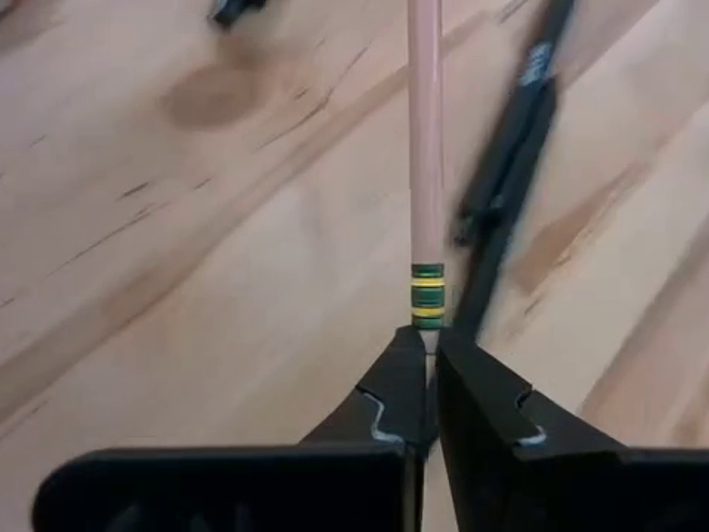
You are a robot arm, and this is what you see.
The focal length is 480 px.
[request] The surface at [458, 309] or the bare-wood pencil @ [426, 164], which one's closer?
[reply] the bare-wood pencil @ [426, 164]
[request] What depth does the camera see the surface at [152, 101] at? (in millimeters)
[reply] 127 mm
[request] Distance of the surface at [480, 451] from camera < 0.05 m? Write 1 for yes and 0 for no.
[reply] 0
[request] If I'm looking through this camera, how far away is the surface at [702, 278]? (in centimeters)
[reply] 19.5 cm
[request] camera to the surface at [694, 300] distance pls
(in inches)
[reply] 7.5 in
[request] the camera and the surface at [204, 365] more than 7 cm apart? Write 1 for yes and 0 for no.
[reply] 1
